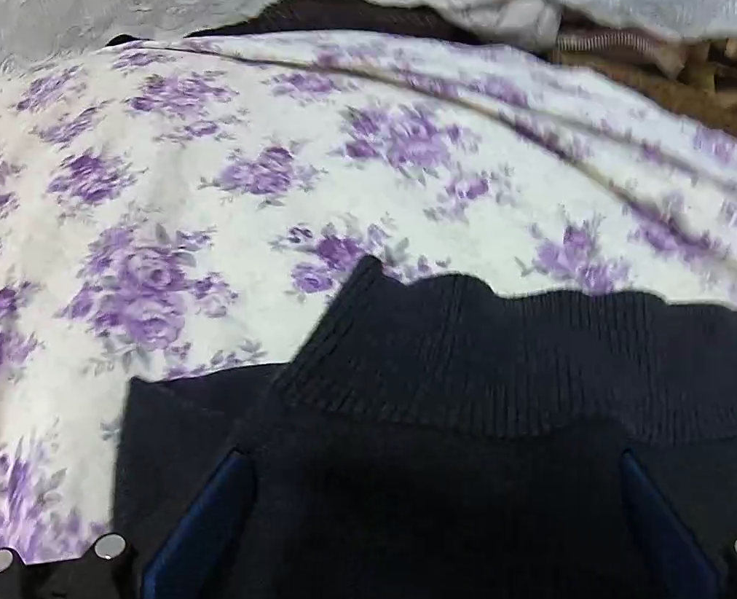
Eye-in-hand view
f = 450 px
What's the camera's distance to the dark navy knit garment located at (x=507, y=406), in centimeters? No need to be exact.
The depth is 12 centimeters.
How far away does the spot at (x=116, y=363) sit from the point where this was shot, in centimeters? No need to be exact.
Looks like 14 centimeters.
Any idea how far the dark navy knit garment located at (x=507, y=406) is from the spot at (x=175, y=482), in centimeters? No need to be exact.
I get 10 centimeters.
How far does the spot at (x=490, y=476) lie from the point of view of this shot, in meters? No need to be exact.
It's about 0.11 meters away.
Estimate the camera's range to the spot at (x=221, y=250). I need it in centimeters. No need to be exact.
18 centimeters.
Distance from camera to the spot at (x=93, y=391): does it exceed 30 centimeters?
no
